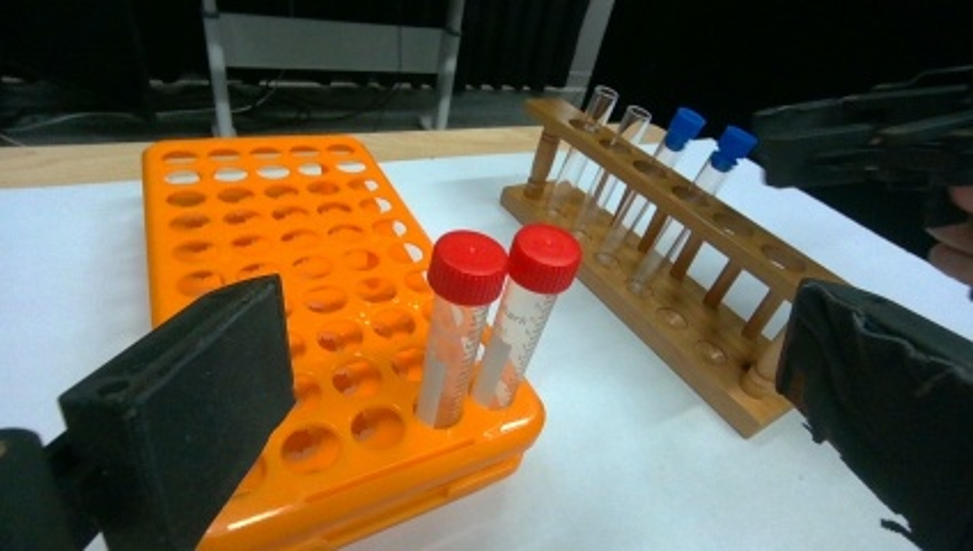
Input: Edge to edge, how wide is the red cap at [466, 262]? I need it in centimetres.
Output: 2.0 centimeters
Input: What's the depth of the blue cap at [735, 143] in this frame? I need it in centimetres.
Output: 25.0 centimeters
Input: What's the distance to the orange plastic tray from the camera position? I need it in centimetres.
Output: 25.7 centimeters
